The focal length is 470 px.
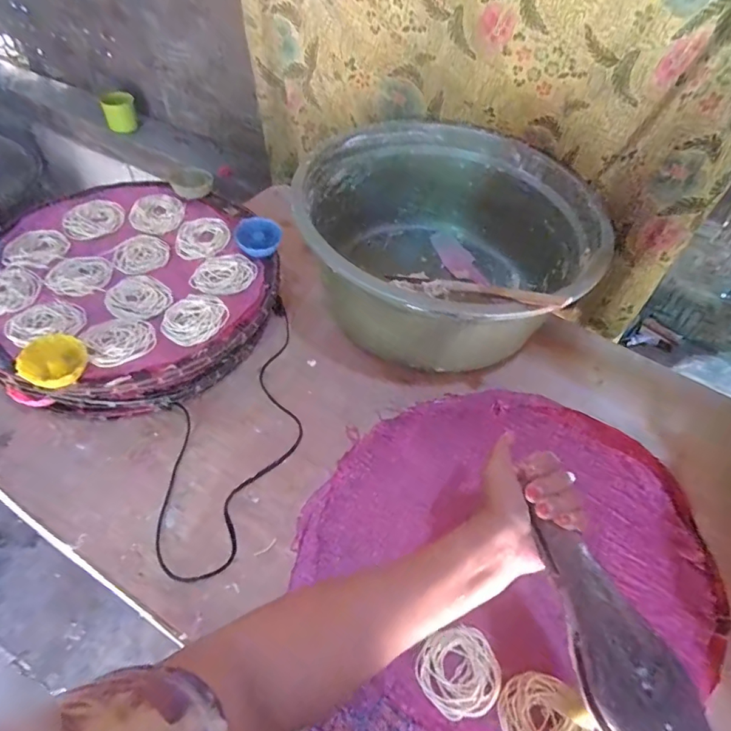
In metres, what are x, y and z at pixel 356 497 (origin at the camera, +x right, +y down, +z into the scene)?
(-0.011, 0.150, 0.538)

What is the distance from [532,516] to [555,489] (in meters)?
0.03

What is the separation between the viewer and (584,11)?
569 millimetres

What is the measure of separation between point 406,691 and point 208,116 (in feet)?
4.01

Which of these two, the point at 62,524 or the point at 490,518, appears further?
the point at 62,524

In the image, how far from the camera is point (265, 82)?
850 mm

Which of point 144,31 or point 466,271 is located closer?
point 466,271

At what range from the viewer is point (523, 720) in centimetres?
41.6

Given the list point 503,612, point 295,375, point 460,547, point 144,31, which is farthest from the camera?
point 144,31

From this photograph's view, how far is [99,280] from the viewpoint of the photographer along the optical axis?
0.60 metres

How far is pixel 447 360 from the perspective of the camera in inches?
25.09

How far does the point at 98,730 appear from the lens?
223 mm

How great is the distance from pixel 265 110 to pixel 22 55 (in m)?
1.12

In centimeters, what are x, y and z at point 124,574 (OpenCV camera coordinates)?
(-23.7, 20.5, 46.5)

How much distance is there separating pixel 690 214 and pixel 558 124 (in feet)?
0.72

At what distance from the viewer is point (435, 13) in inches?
26.15

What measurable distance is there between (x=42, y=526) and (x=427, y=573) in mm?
399

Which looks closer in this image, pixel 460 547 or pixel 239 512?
pixel 460 547

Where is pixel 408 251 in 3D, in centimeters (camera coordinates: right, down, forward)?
(7.4, -19.4, 80.6)

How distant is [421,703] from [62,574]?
1349 millimetres

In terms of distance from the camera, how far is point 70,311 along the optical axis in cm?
55.7

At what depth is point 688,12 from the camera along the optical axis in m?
0.52

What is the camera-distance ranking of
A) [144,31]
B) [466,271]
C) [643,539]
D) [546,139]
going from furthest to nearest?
[144,31] > [466,271] > [546,139] > [643,539]
